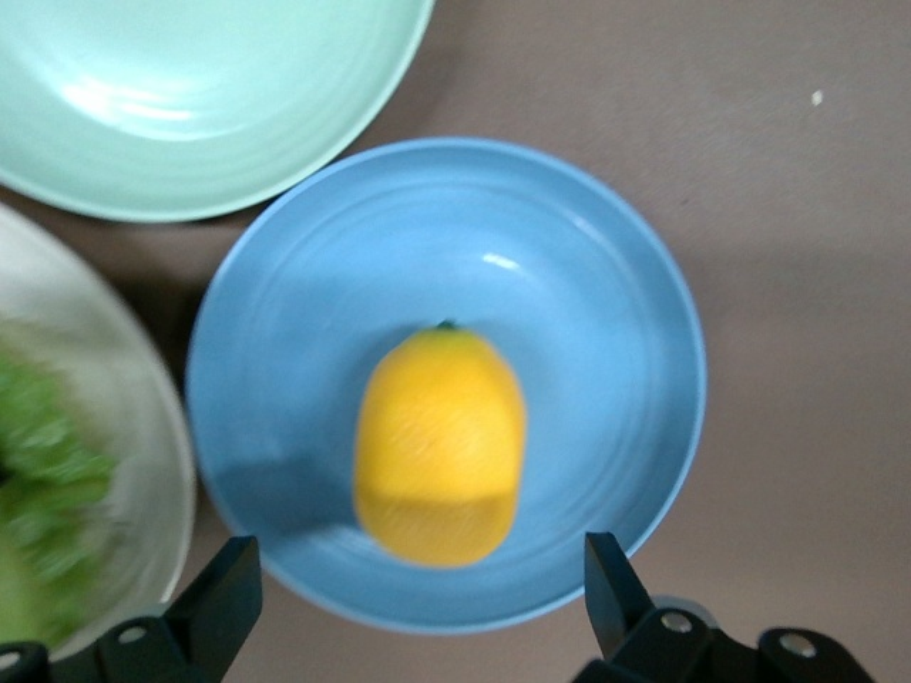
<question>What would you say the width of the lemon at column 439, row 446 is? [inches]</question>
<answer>2.3 in</answer>
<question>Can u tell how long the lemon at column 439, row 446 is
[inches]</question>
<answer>3.3 in</answer>
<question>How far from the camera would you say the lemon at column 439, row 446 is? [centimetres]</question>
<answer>17.7 cm</answer>
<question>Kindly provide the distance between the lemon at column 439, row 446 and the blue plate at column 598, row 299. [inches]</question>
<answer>3.7 in</answer>
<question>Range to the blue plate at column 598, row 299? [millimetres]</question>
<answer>223 mm</answer>
